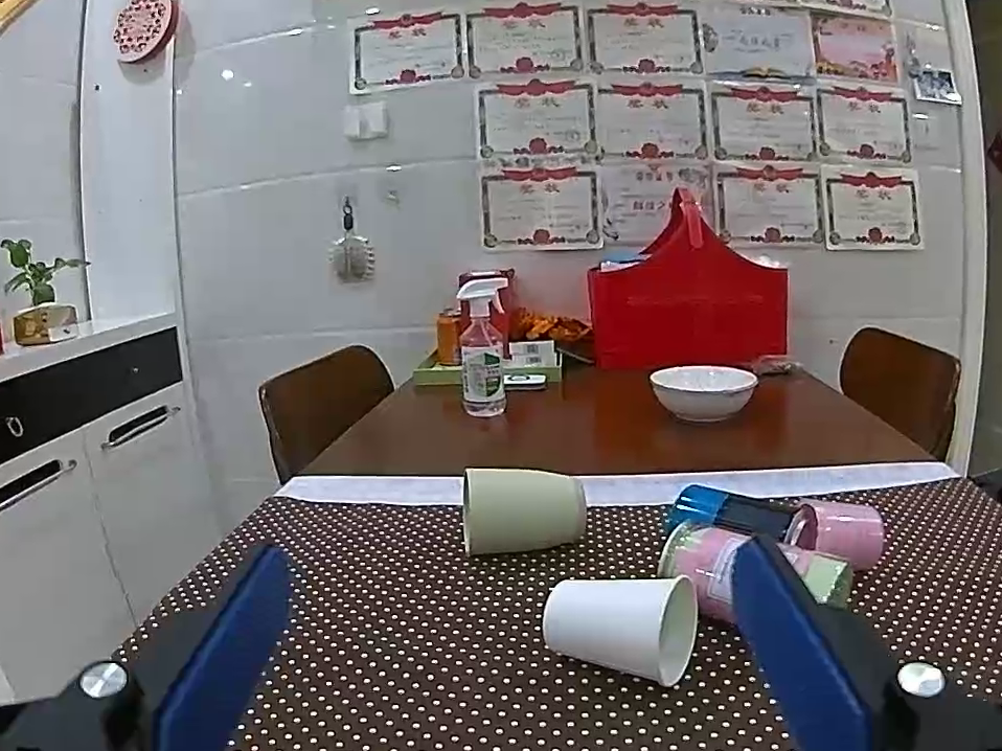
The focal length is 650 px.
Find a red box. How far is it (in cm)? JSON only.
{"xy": [690, 305], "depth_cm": 127.3}
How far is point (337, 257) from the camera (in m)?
1.53
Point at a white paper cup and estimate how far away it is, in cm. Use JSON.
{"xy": [633, 627], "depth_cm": 37.1}
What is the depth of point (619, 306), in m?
1.30
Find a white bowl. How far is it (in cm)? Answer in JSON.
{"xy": [731, 395], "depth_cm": 90.7}
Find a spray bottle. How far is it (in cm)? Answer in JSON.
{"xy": [481, 343], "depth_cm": 103.0}
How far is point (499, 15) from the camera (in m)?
1.36
